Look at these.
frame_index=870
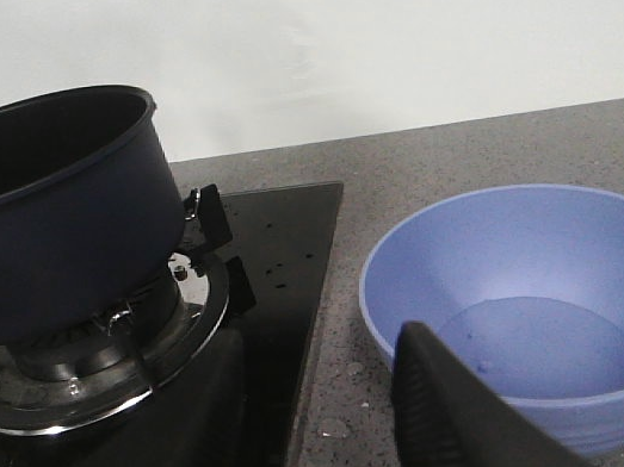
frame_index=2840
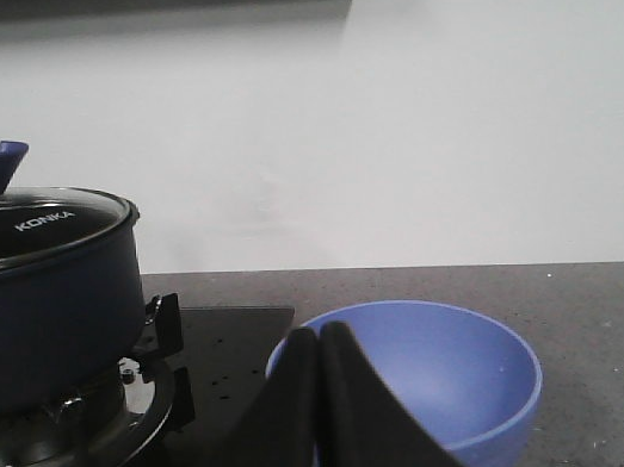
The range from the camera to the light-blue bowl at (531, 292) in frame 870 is 0.33m.
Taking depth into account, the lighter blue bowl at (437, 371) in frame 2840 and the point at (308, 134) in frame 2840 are 0.32m apart.
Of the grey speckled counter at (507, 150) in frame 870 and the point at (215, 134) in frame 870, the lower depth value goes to the grey speckled counter at (507, 150) in frame 870.
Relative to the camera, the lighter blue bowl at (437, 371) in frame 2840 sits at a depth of 0.38m.
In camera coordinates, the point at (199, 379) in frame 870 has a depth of 0.09m.
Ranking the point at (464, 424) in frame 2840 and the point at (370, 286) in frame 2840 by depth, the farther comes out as the point at (370, 286) in frame 2840.
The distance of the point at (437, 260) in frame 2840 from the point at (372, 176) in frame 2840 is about 0.12m.
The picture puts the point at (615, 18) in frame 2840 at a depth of 0.54m.
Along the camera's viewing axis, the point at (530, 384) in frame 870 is 0.29m out.
